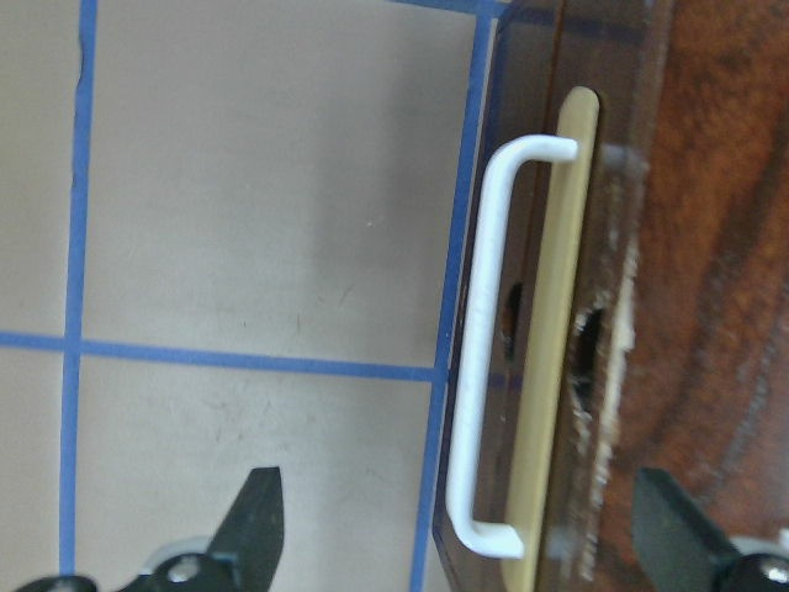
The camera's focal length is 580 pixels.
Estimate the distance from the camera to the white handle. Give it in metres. About 0.240 m.
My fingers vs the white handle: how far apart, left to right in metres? 0.022 m to the right.
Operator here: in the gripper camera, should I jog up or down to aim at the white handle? Down.
